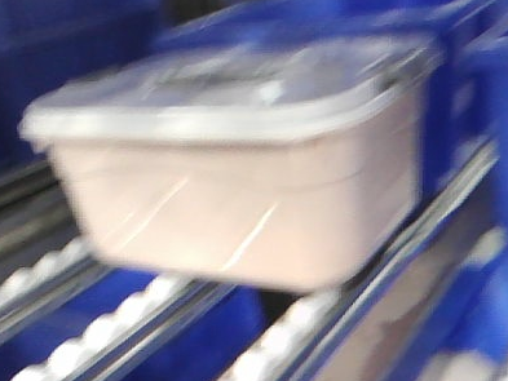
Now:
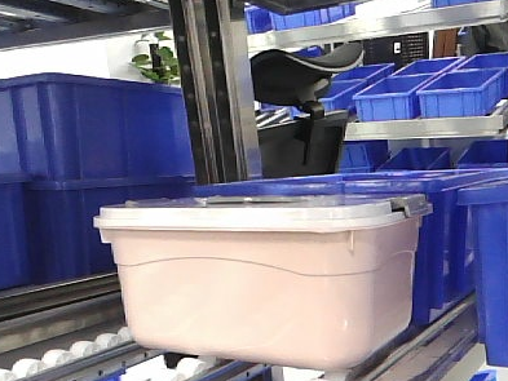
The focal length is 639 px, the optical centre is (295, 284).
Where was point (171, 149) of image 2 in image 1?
out of view
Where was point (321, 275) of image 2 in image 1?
[292, 188]
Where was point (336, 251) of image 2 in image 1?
[307, 158]
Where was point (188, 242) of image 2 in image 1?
[130, 151]
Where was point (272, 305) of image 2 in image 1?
[240, 223]
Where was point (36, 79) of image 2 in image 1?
out of view
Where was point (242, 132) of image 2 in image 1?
out of view
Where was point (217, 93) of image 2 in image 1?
out of view
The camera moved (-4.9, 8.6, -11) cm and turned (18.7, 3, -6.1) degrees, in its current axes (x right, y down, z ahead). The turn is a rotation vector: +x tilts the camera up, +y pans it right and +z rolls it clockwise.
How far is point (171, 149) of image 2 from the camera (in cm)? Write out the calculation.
In image 1: out of view, so can't triangulate
Depth by eye ~ 112.2 cm
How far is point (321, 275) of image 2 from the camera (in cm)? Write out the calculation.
In image 1: (292, 188)
Lens distortion: small
Without the rotation = (292, 188) rotated by (-18.7, -3, 6.1) degrees = (257, 397)
Parallax in y = 397 - 275 = 122 px
Pixels from centre = 397 - 284 = 113 px
Depth = (focal length * move down - pixels from centre * move ahead) / parallax = (639 * 8.6 - 113 * (-11)) / 122 = (5495.4 - (-1243)) / 122 = 6738.4 / 122 = 55.2 cm
